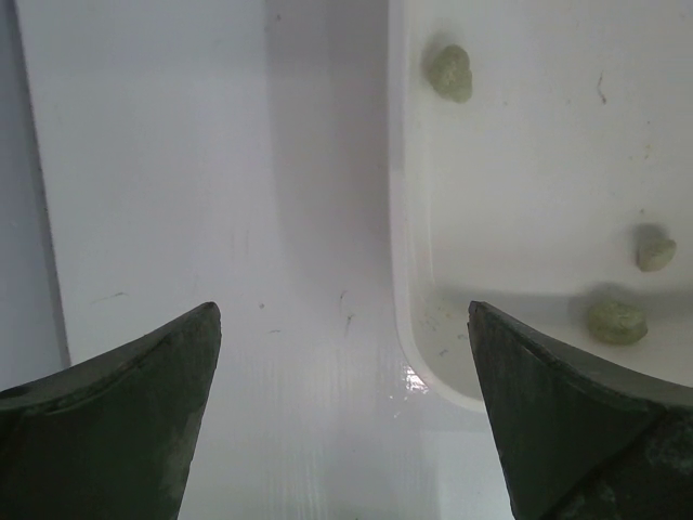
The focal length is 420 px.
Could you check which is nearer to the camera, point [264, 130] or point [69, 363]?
point [264, 130]
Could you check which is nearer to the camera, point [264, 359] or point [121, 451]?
point [121, 451]
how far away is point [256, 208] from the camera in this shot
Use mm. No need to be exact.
299
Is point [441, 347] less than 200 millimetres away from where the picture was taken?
no
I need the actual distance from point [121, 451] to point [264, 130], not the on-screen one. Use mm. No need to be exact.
239
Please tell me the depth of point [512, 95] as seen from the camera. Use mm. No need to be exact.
270
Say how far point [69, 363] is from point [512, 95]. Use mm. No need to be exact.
389
